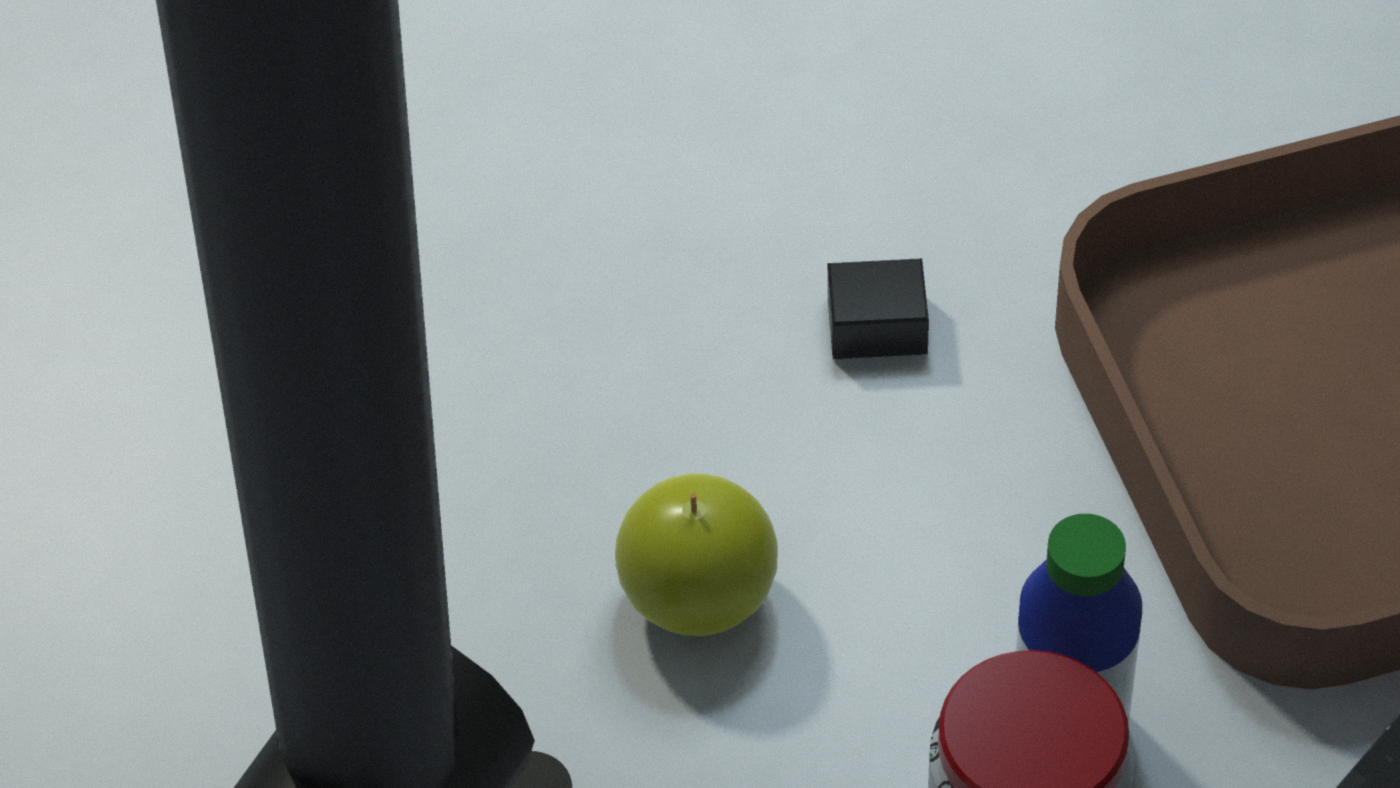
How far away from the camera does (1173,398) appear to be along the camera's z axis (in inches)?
59.29

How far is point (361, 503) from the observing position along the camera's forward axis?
1.024m

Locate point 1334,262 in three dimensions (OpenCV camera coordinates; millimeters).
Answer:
(291, -60, 1552)

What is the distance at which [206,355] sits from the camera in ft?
5.063

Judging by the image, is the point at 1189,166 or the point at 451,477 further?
the point at 1189,166

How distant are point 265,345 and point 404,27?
2.382 ft

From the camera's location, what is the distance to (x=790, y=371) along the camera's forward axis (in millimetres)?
1526

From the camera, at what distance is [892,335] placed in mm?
1516

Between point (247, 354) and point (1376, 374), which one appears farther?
point (1376, 374)

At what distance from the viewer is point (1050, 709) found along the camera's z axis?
1.284m

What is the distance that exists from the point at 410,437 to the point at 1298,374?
0.607 m

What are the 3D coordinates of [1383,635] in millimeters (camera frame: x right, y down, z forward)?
(281, 99, 1391)

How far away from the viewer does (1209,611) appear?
141.0cm

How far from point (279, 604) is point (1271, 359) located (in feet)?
1.947

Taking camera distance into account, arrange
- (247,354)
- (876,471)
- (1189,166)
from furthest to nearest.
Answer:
(1189,166), (876,471), (247,354)

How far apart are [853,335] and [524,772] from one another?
0.269m

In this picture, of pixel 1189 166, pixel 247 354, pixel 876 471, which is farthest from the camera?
pixel 1189 166

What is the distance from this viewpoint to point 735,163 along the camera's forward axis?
1605 mm

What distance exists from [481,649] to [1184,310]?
35.9cm

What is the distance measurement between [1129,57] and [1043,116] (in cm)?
5.8

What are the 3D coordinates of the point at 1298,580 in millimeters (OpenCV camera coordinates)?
(255, 79, 1443)

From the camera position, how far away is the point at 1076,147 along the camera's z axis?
160.5 cm
